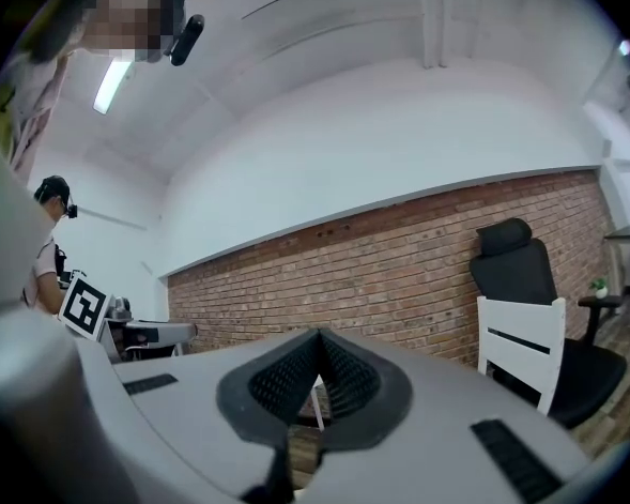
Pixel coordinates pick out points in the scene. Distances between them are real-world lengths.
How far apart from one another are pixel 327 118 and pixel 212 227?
1.322 meters

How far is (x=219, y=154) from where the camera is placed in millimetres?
1501

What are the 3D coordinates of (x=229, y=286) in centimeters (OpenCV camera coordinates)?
(-73.2, 29.3, 128.4)

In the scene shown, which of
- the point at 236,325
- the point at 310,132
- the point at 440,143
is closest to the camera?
the point at 440,143

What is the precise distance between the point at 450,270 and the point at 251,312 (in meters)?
1.348

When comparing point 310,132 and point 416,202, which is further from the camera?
point 310,132

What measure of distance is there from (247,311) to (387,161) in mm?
1420

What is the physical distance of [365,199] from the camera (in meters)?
0.834

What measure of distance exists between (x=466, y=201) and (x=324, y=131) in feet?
3.523

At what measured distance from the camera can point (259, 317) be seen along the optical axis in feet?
3.669

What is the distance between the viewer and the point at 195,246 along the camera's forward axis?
1381 millimetres

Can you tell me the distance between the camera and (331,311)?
93.3cm

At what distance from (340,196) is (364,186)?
0.476ft

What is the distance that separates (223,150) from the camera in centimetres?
149.5

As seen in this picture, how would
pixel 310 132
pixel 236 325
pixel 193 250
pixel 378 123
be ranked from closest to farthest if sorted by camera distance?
pixel 378 123 → pixel 310 132 → pixel 236 325 → pixel 193 250

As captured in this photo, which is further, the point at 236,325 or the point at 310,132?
the point at 236,325

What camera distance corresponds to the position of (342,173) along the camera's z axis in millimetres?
907

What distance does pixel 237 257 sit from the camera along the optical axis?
1.298 metres

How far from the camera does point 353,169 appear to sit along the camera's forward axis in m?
0.885

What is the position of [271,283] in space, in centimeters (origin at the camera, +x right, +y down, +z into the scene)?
(-31.5, 22.2, 112.8)

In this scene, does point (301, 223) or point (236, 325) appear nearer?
point (301, 223)

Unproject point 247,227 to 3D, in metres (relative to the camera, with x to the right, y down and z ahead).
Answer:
(-0.493, -0.178, 1.128)

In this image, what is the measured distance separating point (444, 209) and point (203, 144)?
2766 mm
